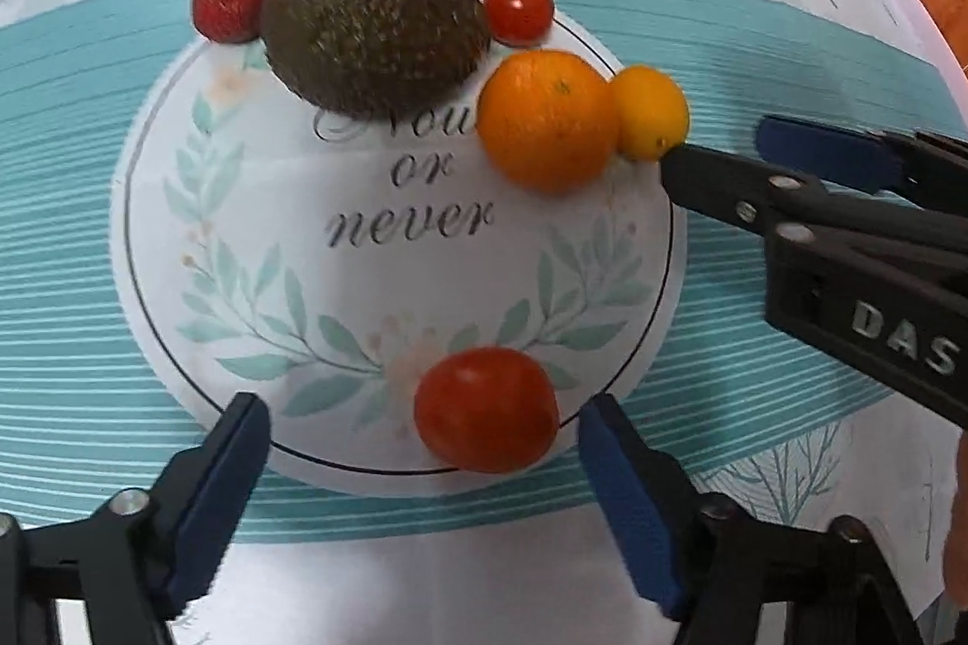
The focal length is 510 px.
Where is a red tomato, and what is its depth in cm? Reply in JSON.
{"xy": [486, 408], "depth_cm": 12.0}
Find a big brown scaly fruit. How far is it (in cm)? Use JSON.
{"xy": [371, 19], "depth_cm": 12.4}
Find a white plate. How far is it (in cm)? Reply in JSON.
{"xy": [224, 355], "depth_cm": 14.2}
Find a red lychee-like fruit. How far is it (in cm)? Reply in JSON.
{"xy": [227, 2], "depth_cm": 15.7}
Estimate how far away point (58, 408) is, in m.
0.13
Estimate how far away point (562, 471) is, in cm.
13.8
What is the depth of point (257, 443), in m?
0.10
